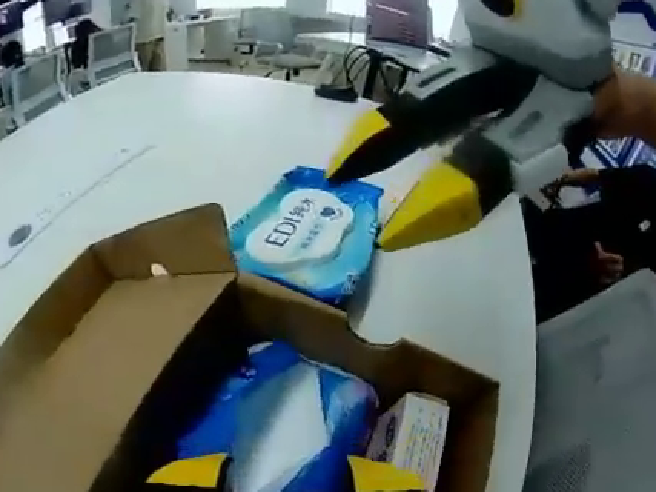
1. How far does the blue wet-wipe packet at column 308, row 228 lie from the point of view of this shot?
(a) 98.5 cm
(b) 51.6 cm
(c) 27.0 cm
(c) 27.0 cm
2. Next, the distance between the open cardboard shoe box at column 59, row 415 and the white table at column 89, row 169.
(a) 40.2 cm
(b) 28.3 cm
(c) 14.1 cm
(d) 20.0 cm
(a) 40.2 cm
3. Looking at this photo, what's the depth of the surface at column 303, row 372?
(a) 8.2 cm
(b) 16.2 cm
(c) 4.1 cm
(b) 16.2 cm
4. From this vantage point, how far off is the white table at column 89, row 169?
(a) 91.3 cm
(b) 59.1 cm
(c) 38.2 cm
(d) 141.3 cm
(c) 38.2 cm
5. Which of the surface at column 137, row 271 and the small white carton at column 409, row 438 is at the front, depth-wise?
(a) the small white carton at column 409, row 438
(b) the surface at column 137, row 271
(a) the small white carton at column 409, row 438
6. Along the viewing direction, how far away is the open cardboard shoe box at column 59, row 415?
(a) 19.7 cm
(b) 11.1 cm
(b) 11.1 cm
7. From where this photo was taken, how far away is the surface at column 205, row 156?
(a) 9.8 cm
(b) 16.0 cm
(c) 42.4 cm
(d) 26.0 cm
(c) 42.4 cm
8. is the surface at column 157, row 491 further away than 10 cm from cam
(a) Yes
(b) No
(b) No
